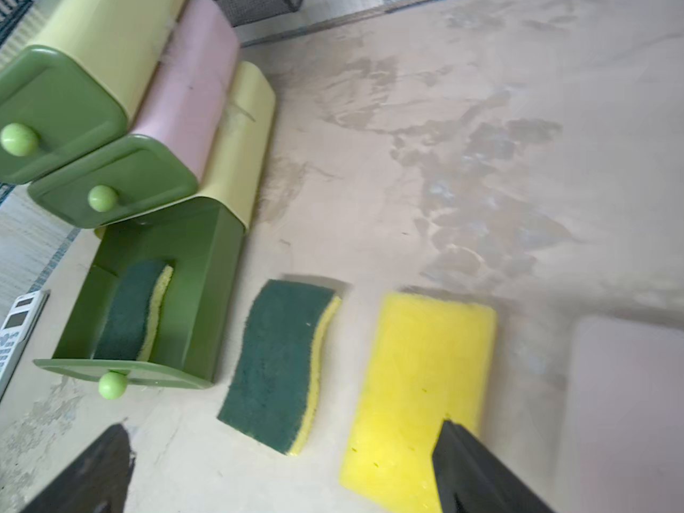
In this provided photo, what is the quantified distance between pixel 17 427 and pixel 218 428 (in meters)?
0.317

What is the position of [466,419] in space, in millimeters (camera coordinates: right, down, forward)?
(64, 81, 209)

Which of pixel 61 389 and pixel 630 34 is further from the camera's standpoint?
pixel 61 389

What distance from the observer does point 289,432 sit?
0.782ft

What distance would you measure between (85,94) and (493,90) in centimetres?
33.0

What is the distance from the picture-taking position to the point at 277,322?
0.922 ft

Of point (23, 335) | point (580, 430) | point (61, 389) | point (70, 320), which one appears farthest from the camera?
point (23, 335)

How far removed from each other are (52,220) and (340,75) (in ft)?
1.816

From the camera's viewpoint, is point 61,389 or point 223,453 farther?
point 61,389

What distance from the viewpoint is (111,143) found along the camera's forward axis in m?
0.259

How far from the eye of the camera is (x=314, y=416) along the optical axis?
26.2 cm

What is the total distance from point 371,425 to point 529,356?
0.324 feet

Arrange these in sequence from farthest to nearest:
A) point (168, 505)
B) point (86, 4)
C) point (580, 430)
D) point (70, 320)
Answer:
point (70, 320) > point (168, 505) > point (86, 4) > point (580, 430)

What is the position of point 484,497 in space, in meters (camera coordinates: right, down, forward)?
(0.029, 0.047, 0.084)

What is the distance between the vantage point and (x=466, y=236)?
0.926 ft

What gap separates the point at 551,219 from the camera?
0.265 meters

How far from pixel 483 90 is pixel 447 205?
0.381ft

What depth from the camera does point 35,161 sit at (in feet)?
0.897

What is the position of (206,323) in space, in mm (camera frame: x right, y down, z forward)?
(-117, 53, 293)

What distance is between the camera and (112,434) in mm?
81

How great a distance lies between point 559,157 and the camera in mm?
284
